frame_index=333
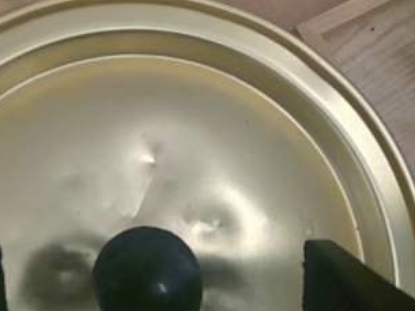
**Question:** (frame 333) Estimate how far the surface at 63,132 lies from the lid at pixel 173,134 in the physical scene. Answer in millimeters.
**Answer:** 32 millimeters.

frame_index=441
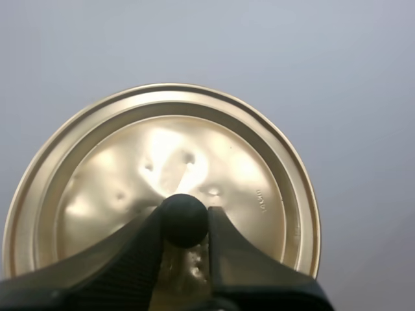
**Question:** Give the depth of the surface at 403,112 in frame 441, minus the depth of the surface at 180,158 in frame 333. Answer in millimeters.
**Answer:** 222 millimeters.

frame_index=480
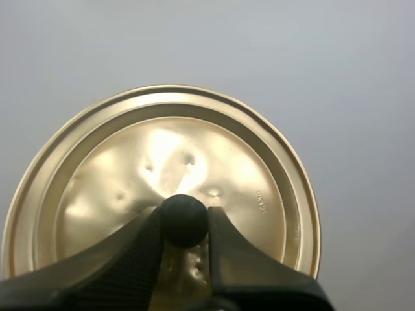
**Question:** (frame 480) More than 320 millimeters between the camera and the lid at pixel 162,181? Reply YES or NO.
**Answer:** NO.

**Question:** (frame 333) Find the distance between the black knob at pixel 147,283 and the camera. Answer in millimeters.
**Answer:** 120 millimeters.

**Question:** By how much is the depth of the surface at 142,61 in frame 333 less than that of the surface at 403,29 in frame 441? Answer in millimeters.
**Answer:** 213 millimeters.

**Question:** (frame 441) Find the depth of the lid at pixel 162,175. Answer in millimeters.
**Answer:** 144 millimeters.

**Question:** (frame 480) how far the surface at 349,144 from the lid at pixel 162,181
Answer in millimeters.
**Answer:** 335 millimeters.

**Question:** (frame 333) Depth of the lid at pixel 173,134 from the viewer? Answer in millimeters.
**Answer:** 156 millimeters.

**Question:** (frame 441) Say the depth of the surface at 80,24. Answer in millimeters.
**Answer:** 334 millimeters.

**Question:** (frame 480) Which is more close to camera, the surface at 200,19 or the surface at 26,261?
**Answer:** The surface at 26,261.

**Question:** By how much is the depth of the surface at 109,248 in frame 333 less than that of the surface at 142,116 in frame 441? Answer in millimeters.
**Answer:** 23 millimeters.

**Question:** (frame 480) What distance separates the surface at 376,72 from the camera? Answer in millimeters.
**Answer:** 382 millimeters.

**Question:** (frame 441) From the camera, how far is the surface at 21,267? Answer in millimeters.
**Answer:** 127 millimeters.

